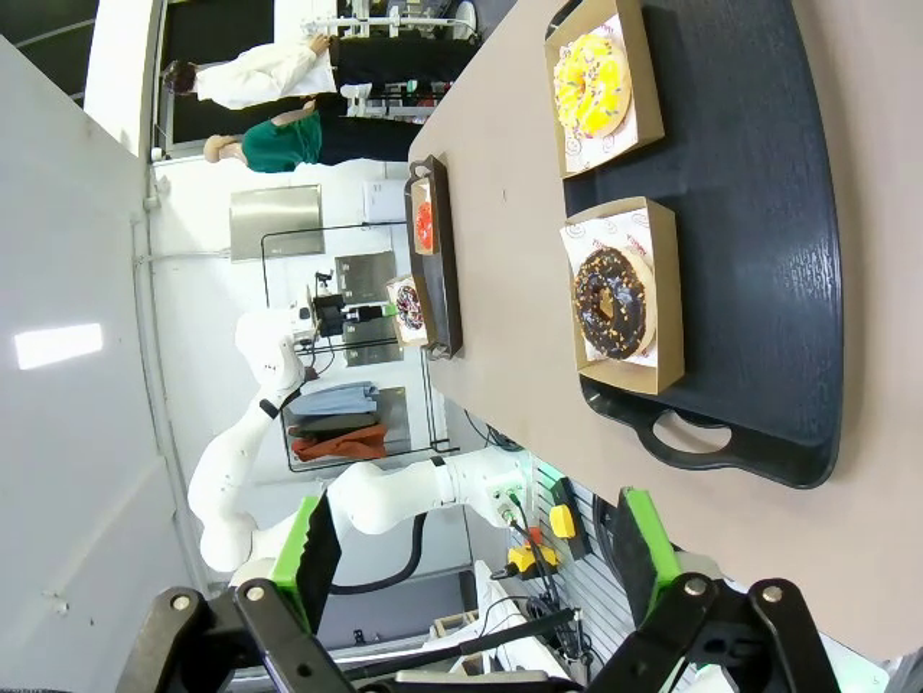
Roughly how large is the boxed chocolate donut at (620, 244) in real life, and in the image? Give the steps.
Physical size ~ 14.8 cm
Opposite edges: (616, 200), (630, 390)
Size in pixels = sqrt((630 - 616)**2 + (390 - 200)**2) = 191 px
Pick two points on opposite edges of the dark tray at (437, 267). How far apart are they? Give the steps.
Physical size ~ 40.4 cm
Opposite edges: (423, 161), (442, 356)
Size in pixels = sqrt((442 - 423)**2 + (356 - 161)**2) = 196 px
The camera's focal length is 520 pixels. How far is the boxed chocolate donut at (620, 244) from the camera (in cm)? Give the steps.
Distance from the camera = focal length * physical size / size in pixels = 520 * 14.8 / 191 = 40.3 cm
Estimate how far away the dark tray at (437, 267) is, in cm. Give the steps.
Distance from the camera = focal length * physical size / size in pixels = 520 * 40.4 / 196 = 107.2 cm
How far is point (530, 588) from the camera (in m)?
1.096
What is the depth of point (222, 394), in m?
4.079
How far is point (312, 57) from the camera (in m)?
2.029
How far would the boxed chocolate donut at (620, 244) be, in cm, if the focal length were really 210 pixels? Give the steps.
Distance from the camera = focal length * physical size / size in pixels = 210 * 14.8 / 191 = 16.3 cm
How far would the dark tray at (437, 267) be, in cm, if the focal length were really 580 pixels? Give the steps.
Distance from the camera = focal length * physical size / size in pixels = 580 * 40.4 / 196 = 119.6 cm
